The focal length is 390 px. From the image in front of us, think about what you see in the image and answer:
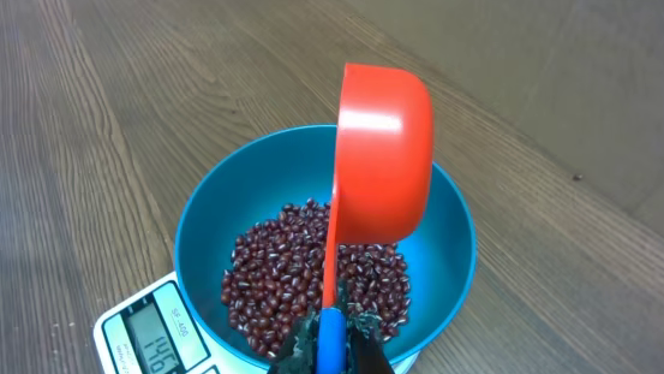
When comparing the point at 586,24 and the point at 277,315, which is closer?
the point at 277,315

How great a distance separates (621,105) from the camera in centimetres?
33.2

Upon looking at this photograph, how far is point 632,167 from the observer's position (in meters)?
0.343

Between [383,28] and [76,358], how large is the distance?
1.761 ft

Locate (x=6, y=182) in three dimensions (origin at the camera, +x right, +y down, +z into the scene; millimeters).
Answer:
(-314, -5, 382)

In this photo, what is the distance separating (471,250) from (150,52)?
512 millimetres

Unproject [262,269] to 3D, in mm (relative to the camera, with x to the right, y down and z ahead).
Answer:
(-45, 54, 253)

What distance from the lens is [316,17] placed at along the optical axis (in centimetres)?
61.4

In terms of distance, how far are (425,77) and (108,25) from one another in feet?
1.541

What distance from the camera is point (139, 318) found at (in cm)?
27.4

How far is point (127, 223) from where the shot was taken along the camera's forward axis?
1.151ft

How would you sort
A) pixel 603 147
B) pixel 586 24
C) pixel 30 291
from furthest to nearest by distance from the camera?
1. pixel 603 147
2. pixel 586 24
3. pixel 30 291

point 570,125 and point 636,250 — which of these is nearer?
point 636,250

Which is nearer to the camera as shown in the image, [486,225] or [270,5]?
[486,225]

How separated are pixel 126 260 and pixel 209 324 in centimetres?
17.1

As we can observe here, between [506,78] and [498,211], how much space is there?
0.160 metres

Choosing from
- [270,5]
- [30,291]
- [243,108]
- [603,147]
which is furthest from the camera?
[270,5]

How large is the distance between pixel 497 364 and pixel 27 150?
1.592 ft

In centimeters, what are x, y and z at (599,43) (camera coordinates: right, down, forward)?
(23.0, -12.3, 32.8)

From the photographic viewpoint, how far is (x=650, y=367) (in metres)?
0.269

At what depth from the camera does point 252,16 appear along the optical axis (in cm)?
61.3

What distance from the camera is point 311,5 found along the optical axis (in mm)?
642

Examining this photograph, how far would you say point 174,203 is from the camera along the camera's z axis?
365mm
